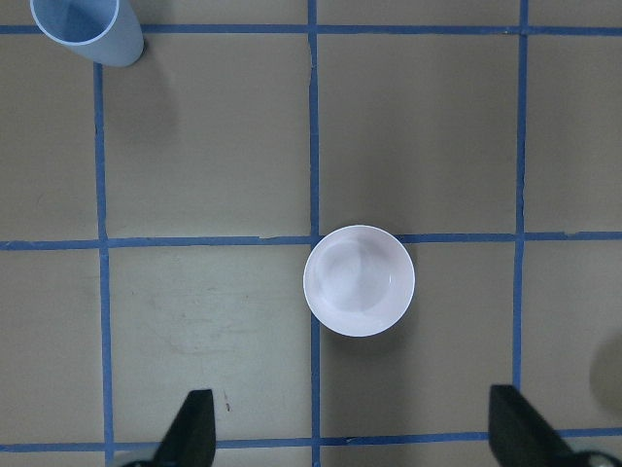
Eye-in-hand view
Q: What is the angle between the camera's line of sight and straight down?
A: 3°
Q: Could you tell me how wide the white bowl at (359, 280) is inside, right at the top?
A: 0.11 m
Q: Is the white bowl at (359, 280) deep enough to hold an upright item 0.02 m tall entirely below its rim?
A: yes
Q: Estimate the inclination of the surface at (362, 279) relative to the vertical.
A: 88°
